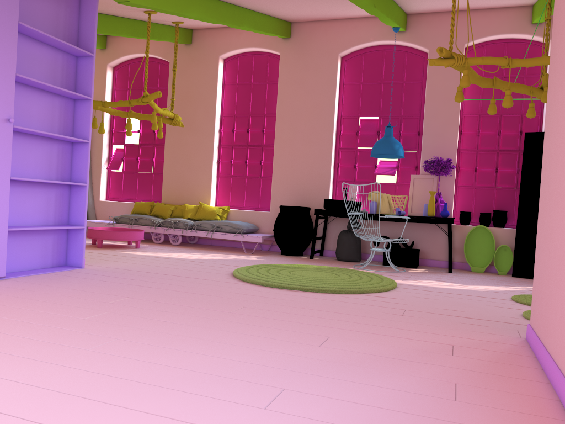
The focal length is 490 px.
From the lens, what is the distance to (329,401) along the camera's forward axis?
6.96 feet

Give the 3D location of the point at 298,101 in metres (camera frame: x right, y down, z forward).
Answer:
(0.29, -2.08, 8.74)

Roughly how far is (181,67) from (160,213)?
2914mm

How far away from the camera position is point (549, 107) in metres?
3.28

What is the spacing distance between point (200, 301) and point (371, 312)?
1.42 metres

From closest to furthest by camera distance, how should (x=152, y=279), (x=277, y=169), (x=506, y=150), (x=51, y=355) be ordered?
(x=51, y=355)
(x=152, y=279)
(x=506, y=150)
(x=277, y=169)

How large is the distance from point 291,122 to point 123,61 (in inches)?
161

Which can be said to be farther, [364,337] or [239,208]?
[239,208]

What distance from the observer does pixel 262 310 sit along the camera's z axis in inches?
152

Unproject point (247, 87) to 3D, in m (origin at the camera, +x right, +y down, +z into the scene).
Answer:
(-0.67, -2.48, 9.32)

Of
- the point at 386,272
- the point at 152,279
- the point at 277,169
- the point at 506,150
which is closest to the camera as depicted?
the point at 152,279

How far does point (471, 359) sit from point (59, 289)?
3273mm

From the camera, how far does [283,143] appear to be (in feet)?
29.0

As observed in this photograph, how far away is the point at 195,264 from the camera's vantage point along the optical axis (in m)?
6.40

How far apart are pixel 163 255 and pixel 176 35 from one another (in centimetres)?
385

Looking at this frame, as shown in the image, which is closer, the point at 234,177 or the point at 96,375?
the point at 96,375

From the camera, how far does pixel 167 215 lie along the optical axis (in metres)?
9.10

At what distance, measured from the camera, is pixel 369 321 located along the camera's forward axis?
372 centimetres

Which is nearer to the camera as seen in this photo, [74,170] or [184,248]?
[74,170]

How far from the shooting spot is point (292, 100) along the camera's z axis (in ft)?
28.8

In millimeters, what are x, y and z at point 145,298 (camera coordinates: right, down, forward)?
(-1115, 663, 3994)

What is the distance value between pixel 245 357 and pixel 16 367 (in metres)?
1.10

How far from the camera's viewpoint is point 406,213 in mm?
8321
